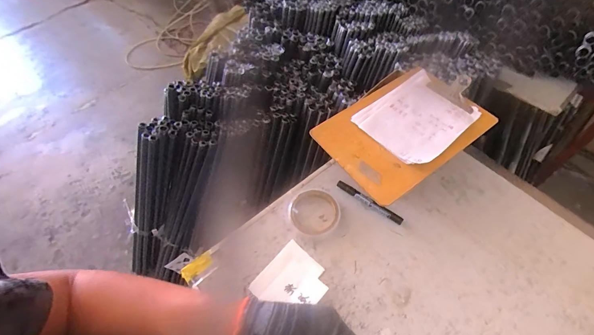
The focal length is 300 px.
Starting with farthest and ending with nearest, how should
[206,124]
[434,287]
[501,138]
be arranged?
[501,138] → [206,124] → [434,287]

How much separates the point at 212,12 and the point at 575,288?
270.9 centimetres

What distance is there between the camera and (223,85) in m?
0.843

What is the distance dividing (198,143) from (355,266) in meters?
0.490

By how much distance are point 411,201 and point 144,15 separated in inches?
96.36

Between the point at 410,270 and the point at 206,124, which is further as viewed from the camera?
the point at 206,124

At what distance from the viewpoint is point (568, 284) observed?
479 mm

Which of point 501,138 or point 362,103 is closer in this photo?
point 362,103

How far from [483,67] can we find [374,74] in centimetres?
25.7

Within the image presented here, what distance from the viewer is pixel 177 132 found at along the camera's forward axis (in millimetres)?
762

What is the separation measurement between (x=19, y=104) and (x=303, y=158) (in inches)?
80.52

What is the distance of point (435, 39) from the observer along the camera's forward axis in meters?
0.781

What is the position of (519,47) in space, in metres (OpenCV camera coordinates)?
(0.531, -0.286, 0.708)

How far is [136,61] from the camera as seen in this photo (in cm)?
203.2

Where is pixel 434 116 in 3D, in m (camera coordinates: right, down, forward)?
(0.246, -0.090, 0.530)

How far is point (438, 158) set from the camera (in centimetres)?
48.4

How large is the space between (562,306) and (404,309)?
9.77 inches

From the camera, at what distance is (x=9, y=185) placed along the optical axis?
63.89 inches

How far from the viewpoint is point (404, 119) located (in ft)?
1.758

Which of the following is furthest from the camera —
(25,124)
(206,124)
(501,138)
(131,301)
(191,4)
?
(191,4)

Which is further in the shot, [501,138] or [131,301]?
[501,138]

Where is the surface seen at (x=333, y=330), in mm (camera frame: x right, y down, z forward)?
(34, 154, 281)

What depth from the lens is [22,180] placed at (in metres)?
1.634
